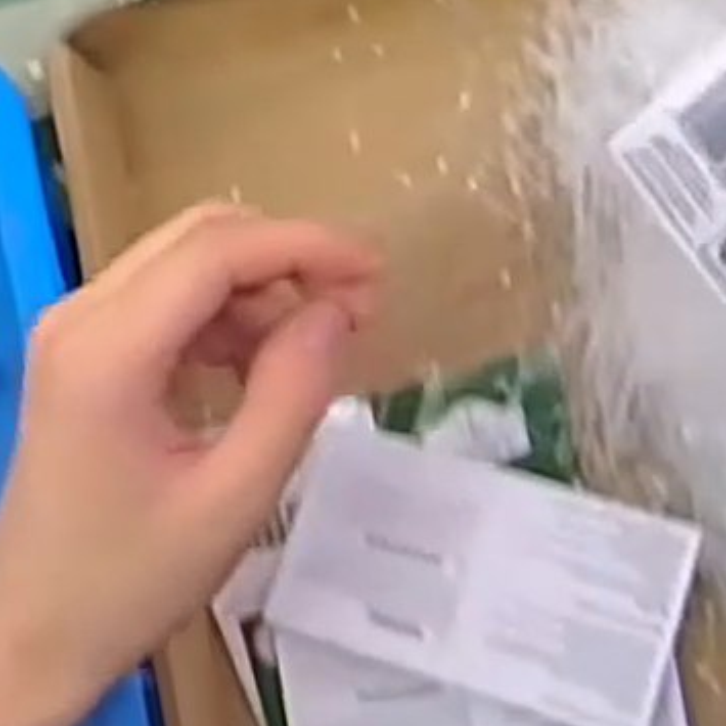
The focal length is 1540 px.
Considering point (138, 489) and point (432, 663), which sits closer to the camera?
point (138, 489)

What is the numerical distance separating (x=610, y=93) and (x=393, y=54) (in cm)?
7.7

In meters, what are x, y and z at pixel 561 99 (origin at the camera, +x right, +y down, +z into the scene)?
(0.065, -0.086, 0.504)

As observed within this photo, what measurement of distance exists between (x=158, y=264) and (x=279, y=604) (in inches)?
6.87

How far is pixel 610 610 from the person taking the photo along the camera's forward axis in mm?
486

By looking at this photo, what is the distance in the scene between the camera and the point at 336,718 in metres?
0.506

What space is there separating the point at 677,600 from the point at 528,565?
4.7 centimetres

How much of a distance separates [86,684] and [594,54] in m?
0.260

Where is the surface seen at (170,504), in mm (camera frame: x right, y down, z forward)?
(-46, 34, 370)

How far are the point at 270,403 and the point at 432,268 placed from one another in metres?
0.156

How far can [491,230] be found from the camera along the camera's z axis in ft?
1.690

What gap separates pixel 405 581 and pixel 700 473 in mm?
100

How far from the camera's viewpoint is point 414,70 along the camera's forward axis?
1.704 ft

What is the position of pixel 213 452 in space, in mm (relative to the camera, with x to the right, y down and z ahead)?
(-36, 22, 373)

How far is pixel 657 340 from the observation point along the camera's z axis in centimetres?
48.9

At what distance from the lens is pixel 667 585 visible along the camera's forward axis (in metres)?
0.486

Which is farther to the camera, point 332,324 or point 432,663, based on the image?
point 432,663

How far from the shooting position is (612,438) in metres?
0.501

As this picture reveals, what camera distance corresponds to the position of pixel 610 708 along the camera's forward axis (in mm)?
480

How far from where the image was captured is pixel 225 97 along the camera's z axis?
525 mm

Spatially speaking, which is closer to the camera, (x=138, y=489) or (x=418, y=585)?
(x=138, y=489)
